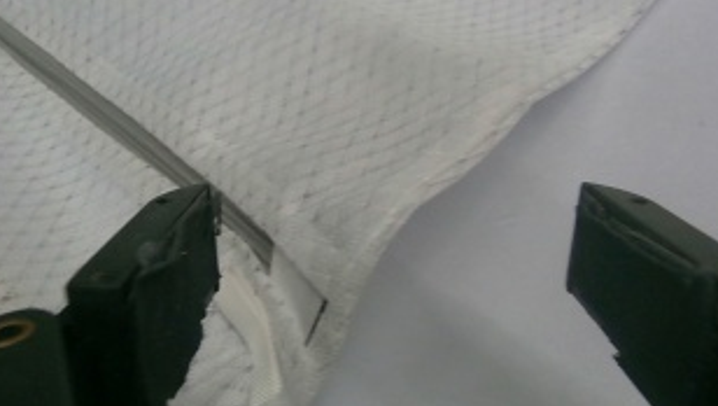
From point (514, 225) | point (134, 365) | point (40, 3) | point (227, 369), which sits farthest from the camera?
point (40, 3)

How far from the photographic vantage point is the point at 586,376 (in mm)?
148

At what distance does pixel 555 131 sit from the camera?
0.18 meters

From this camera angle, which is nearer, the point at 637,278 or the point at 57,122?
the point at 637,278

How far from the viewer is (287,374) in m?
0.13

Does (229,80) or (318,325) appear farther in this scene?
(229,80)

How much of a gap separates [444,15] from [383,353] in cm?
12.9

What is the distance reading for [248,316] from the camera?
142 mm

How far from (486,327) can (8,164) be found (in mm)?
171

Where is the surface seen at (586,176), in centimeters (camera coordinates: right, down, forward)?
(7.6, -0.9, 17.1)

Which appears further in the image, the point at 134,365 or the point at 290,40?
the point at 290,40

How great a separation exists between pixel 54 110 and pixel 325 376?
0.14 m

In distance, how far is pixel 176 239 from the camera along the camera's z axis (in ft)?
0.26

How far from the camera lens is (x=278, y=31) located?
181 mm

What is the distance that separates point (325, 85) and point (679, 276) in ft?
0.41

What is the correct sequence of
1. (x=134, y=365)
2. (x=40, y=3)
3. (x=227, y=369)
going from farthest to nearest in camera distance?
(x=40, y=3), (x=227, y=369), (x=134, y=365)

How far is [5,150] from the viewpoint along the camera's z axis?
178 mm

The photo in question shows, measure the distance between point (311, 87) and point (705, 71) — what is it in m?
0.14

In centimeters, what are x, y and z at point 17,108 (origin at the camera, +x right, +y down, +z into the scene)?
(-12.9, -3.6, 18.7)

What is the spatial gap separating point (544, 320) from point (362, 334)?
2.15 inches

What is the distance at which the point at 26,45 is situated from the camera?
0.656 ft

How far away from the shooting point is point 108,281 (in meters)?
0.07

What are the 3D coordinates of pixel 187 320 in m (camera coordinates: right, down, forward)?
(-0.028, 0.019, 0.083)
